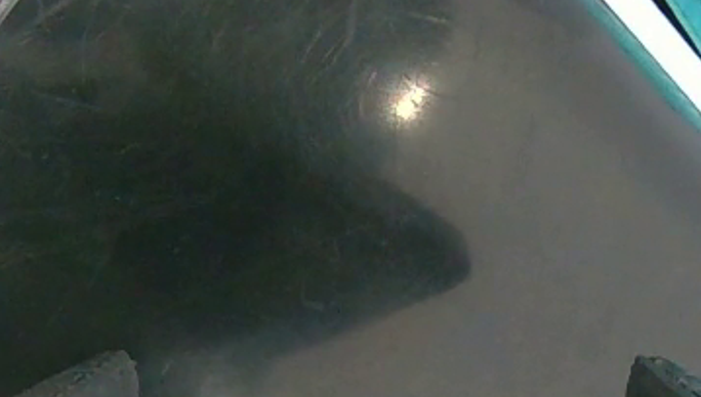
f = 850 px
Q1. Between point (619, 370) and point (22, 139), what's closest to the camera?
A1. point (22, 139)

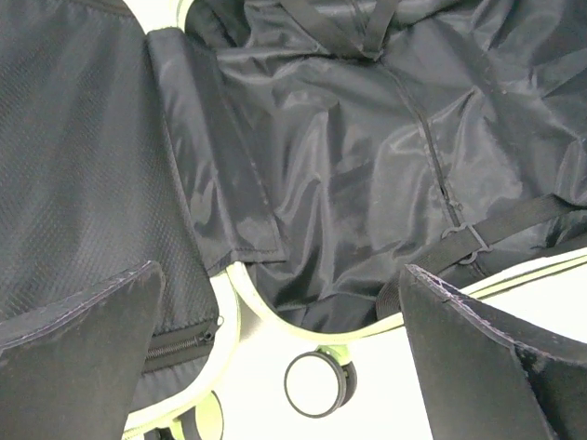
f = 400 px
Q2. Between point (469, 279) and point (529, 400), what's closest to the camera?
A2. point (529, 400)

